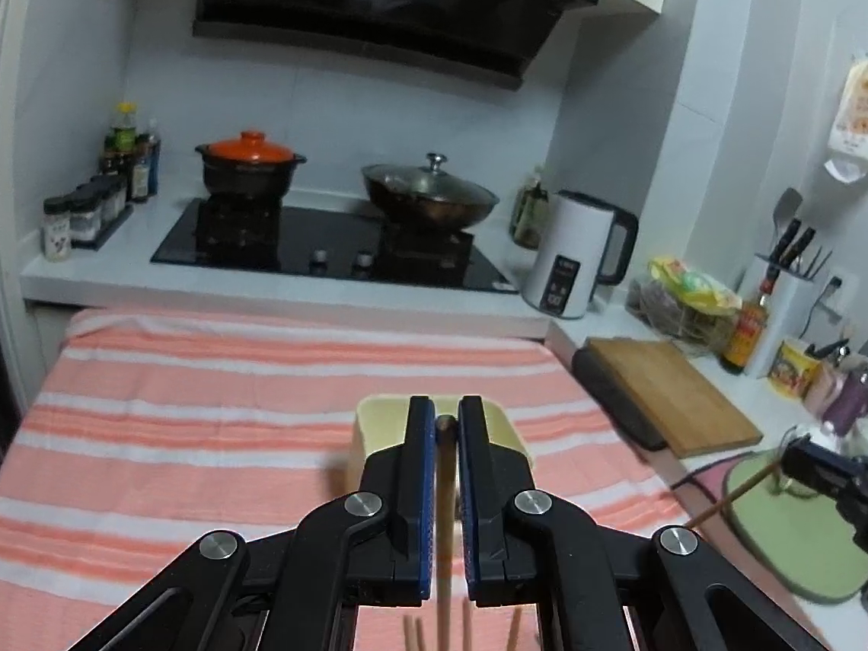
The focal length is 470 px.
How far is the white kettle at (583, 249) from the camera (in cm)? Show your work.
True size ≈ 24.5 cm
Endpoints: (563, 316), (599, 199)
Size in the image = √((599 - 563)² + (316 - 199)²) = 122 px
Distance from the camera = focal length × true size / size in the image = 470 × 24.5 / 122 = 94.4 cm
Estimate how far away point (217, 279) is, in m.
0.75
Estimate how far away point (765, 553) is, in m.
0.40
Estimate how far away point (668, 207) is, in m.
1.02
